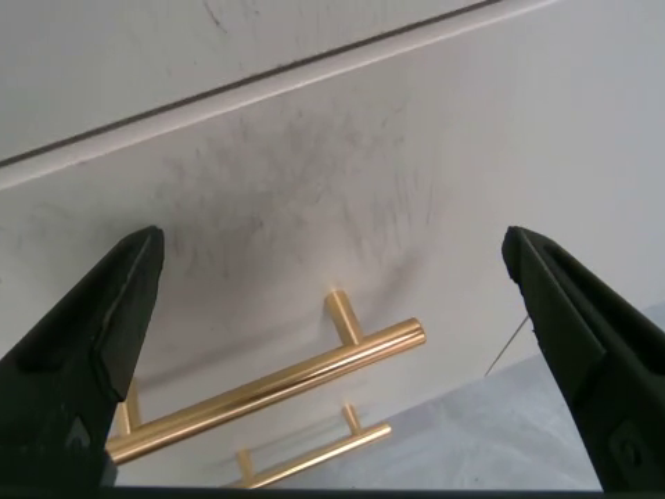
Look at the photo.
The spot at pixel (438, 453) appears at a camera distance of 0.604 m.
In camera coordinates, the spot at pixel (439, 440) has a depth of 0.614 m.
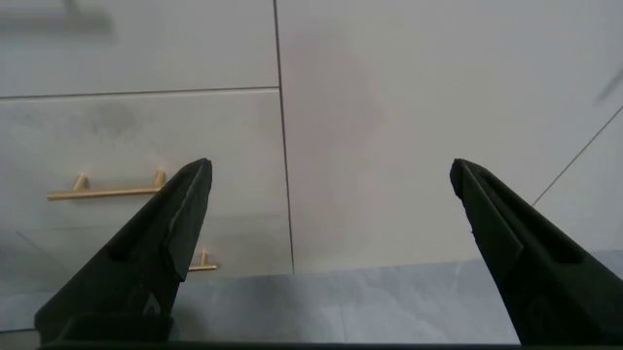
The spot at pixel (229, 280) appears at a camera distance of 0.761 m.
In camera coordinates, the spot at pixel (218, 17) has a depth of 0.284 m.
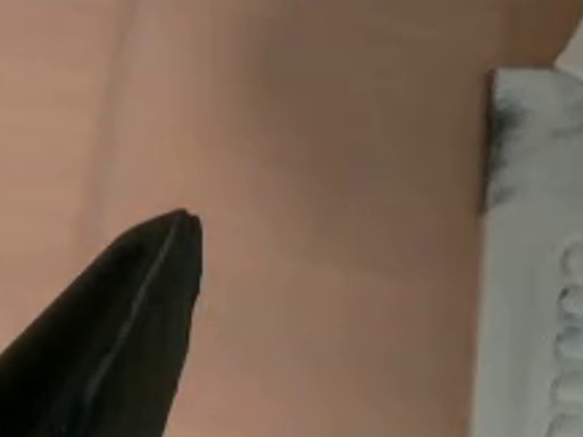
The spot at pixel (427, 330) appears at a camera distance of 0.210 m.
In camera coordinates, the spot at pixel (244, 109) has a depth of 0.227 m.
